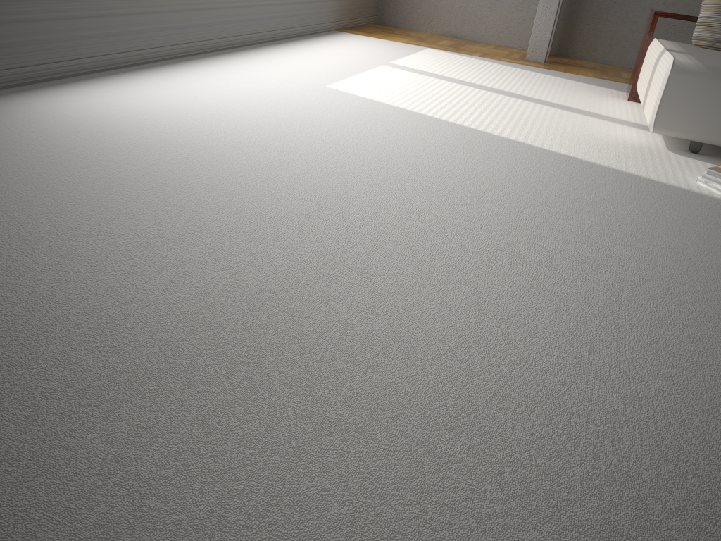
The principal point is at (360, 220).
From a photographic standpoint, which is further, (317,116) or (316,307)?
(317,116)

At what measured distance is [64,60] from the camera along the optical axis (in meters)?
3.39

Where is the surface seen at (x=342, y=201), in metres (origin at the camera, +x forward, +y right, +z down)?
(2.31, -0.07, -0.07)

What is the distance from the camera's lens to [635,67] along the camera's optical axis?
5.25 m

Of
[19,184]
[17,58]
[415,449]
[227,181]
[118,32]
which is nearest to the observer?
[415,449]

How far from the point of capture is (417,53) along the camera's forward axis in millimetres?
6094

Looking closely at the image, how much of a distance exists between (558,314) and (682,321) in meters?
0.38

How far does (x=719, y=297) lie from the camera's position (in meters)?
1.98

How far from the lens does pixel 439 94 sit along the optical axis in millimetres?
4380

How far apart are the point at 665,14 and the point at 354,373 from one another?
464 cm

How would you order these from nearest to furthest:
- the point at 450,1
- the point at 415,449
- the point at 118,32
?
the point at 415,449
the point at 118,32
the point at 450,1

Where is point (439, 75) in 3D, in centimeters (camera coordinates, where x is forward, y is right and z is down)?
(510, 64, -119)

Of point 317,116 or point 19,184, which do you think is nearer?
point 19,184

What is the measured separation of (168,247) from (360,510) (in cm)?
102

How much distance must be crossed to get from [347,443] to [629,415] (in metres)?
0.65

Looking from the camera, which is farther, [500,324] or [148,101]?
[148,101]

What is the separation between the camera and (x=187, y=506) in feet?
3.32

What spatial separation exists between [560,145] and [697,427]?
233 cm

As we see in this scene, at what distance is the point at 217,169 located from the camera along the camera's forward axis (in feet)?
8.01

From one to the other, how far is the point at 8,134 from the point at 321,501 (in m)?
2.14

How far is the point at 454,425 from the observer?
4.17ft

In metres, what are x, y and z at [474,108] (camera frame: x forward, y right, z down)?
(4.08, 0.75, -0.73)

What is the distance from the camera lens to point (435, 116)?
3739 mm
